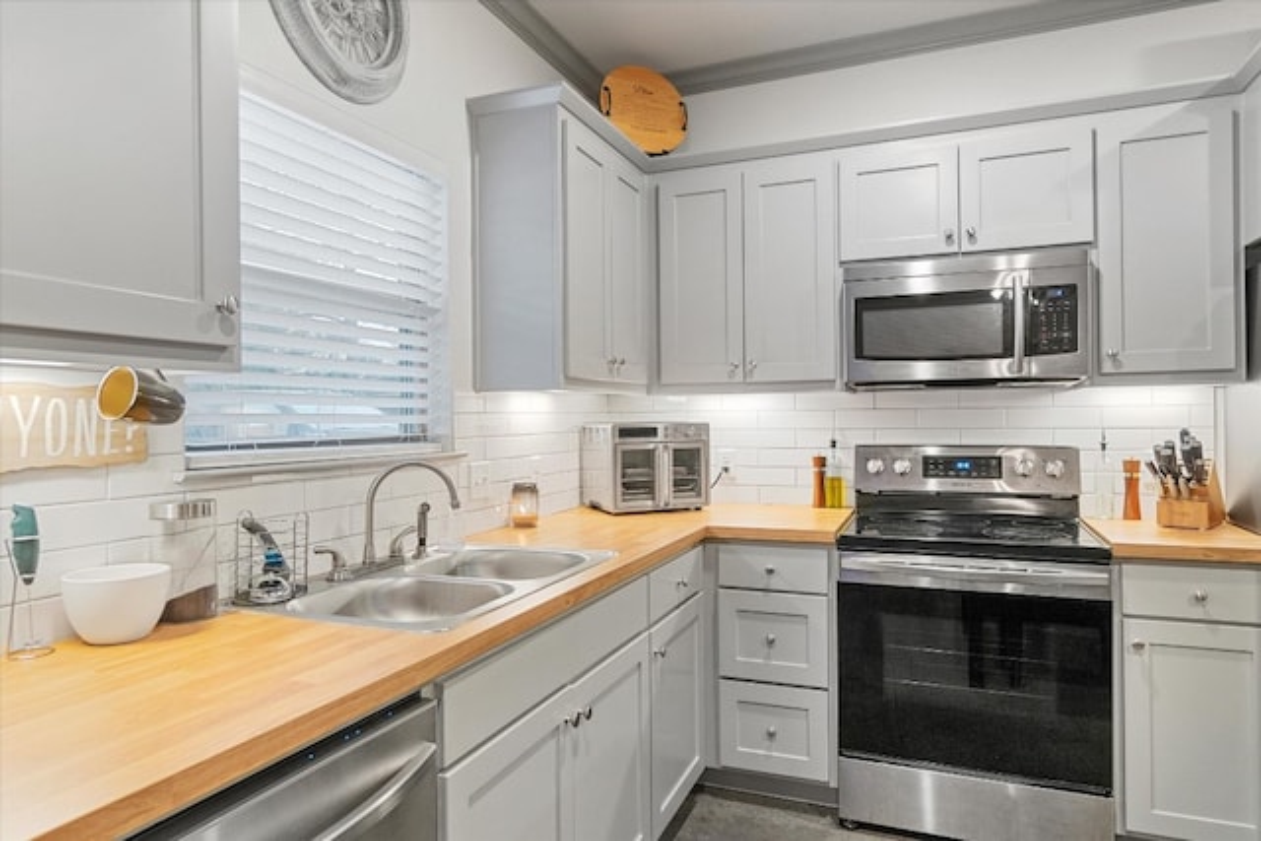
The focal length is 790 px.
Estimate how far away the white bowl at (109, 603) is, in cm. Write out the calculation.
Edge pixels: (60, 595), (169, 595)
Physical size ~ 18.4 cm
Apparent size = 169 - 60 = 109 px
Depth = focal length * physical size / apparent size = 790 * 18.4 / 109 = 133.4 cm
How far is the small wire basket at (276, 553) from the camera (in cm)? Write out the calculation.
Edge pixels: (271, 517), (271, 605)
Physical size ~ 19.4 cm
Apparent size = 605 - 517 = 88 px
Depth = focal length * physical size / apparent size = 790 * 19.4 / 88 = 174.2 cm
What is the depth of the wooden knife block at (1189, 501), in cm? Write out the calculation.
Edge pixels: (1156, 503), (1224, 503)
Physical size ~ 21.9 cm
Apparent size = 1224 - 1156 = 68 px
Depth = focal length * physical size / apparent size = 790 * 21.9 / 68 = 254.4 cm
